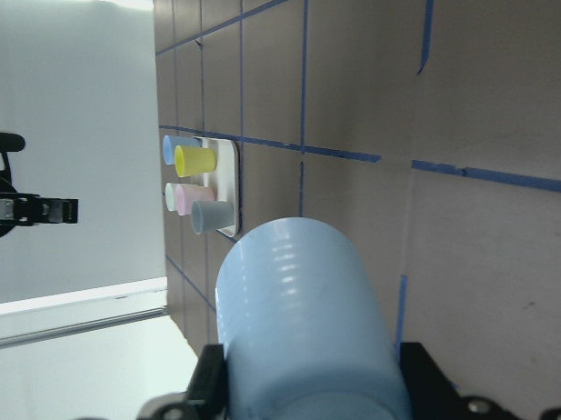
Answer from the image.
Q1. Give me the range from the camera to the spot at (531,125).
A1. About 36.1 centimetres.

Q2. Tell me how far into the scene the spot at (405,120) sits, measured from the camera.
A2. About 48.7 centimetres.

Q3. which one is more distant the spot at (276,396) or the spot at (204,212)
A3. The spot at (204,212).

